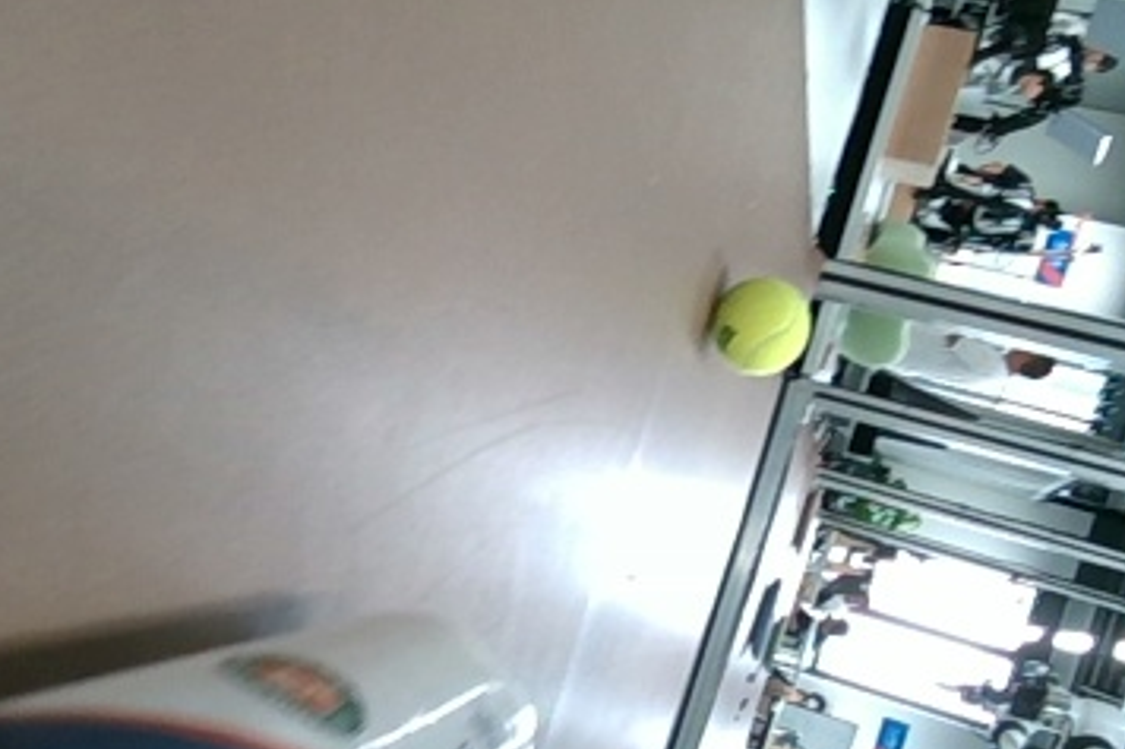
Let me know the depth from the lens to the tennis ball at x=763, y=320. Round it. 0.87 metres
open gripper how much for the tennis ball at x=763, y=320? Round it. 0.07 metres
